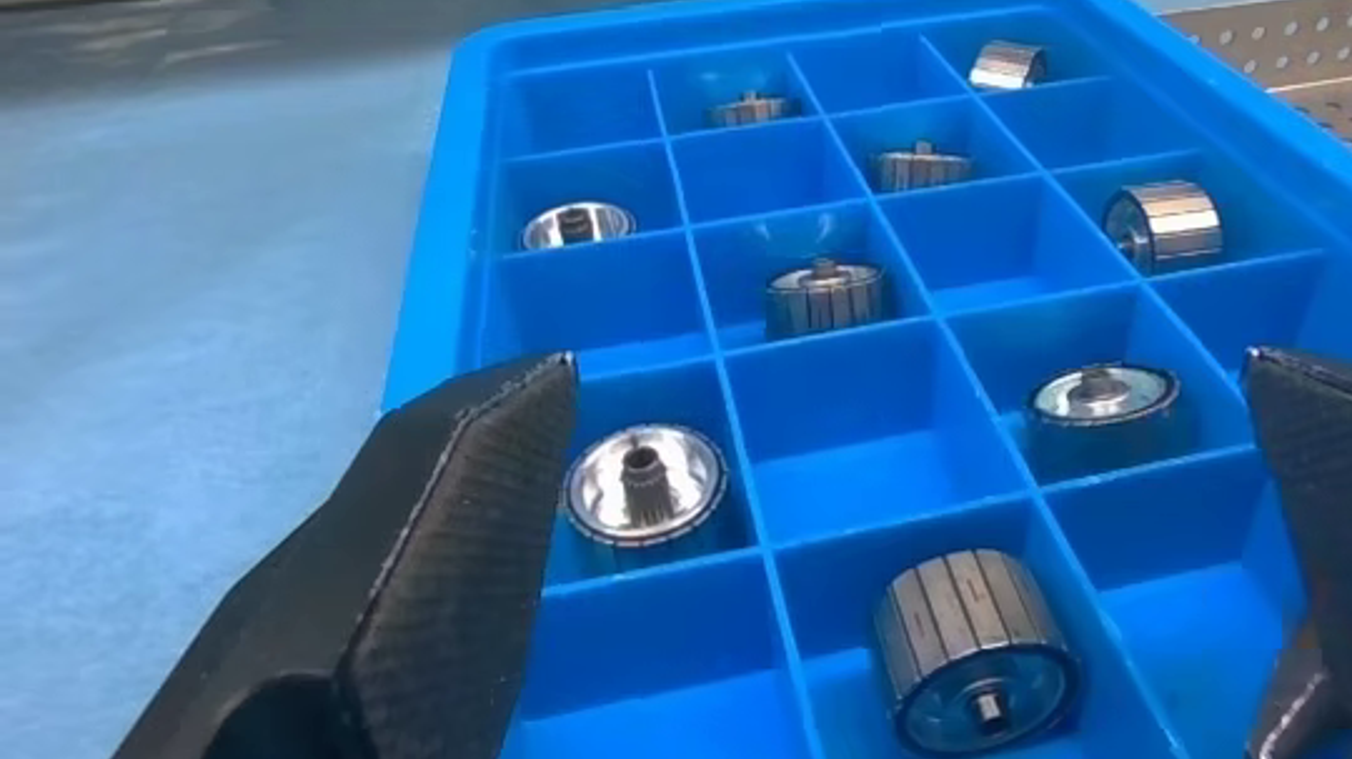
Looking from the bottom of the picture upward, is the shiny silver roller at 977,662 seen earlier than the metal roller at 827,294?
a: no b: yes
b: yes
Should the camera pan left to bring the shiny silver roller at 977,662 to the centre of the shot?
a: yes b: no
b: no
